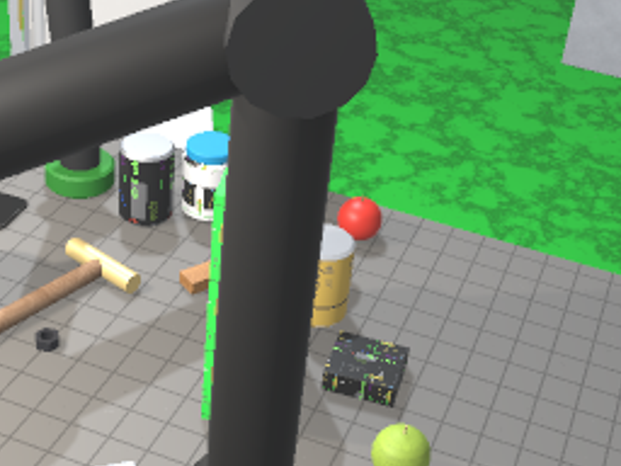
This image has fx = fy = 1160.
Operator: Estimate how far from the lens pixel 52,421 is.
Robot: 1.26 meters
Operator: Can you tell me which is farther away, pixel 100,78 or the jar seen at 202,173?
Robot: the jar seen at 202,173
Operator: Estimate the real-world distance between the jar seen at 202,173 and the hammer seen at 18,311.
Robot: 0.32 meters
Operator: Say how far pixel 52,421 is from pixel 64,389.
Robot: 0.05 meters
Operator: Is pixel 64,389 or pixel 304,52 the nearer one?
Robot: pixel 304,52
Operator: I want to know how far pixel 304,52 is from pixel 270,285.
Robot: 0.19 meters
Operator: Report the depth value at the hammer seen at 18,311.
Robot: 1.37 meters
